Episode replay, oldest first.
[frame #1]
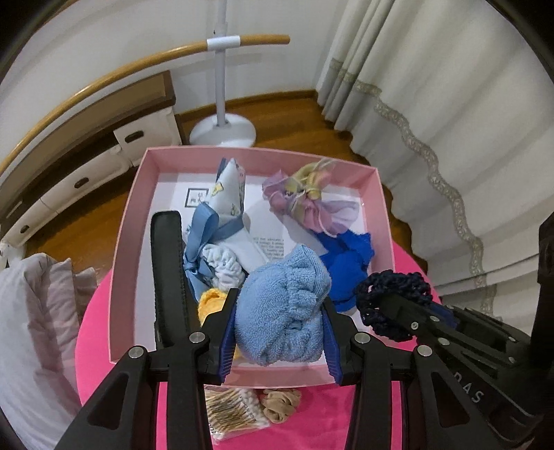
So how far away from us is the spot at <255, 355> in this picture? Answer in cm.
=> 8.2
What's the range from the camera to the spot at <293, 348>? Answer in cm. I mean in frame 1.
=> 8.4
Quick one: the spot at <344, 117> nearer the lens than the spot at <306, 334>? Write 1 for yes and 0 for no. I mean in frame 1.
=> 0
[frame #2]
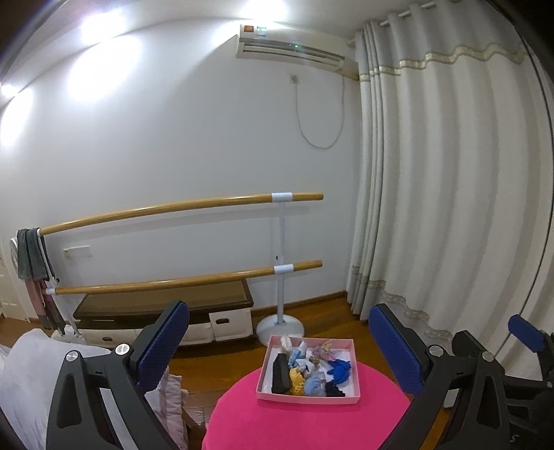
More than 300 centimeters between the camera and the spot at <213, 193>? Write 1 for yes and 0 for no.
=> 0
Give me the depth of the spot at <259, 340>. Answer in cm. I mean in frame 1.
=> 8.1
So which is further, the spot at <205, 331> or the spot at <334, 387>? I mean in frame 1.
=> spot at <334, 387>
